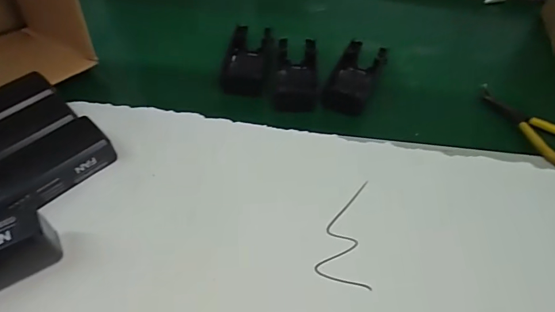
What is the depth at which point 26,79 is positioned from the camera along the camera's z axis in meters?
0.35

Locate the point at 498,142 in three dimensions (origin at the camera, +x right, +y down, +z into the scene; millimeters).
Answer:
(213, -13, 380)

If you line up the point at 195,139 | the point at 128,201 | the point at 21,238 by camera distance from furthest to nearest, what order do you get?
the point at 195,139 → the point at 128,201 → the point at 21,238

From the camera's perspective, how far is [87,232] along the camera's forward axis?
288mm

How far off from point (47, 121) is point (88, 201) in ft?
0.27

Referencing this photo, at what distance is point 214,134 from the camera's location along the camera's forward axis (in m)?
0.34

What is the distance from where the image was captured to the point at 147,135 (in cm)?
34.1

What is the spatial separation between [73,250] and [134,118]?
5.00 inches

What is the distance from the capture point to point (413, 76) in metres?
0.45

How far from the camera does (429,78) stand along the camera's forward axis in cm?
44.9

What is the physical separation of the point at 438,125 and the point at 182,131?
0.823 ft

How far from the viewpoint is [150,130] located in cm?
34.5

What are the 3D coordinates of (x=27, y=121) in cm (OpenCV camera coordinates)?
(-21.3, -3.0, 32.2)

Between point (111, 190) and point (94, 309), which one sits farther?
point (111, 190)

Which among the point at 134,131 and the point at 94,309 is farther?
the point at 134,131

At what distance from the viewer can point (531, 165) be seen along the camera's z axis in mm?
333

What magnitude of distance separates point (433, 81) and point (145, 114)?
0.32m

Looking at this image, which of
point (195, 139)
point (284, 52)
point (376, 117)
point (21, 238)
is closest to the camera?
point (21, 238)

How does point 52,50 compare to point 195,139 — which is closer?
point 195,139

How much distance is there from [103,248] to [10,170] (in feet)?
0.31

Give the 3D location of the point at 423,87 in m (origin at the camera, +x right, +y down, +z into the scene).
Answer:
(0.161, -0.075, 0.432)

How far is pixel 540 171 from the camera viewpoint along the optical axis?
1.084 ft

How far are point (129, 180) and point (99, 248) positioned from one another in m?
0.06
